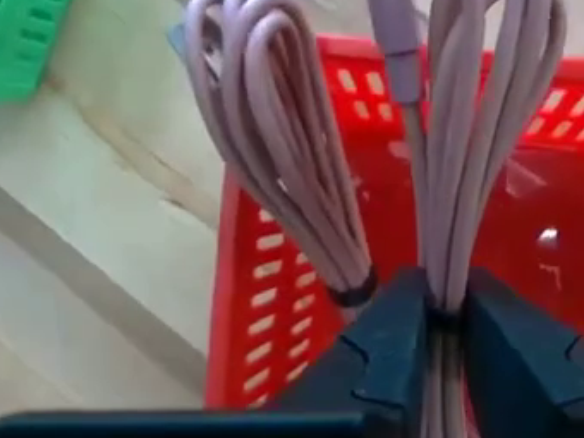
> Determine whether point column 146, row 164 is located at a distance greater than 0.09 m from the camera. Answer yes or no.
yes
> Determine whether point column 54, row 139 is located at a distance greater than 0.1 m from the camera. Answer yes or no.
yes
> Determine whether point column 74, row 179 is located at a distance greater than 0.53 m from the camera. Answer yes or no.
no
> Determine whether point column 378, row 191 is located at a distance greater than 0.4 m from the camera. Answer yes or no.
no
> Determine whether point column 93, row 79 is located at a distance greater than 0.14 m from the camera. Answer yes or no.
yes
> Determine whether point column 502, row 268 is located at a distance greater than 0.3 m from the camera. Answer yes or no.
no
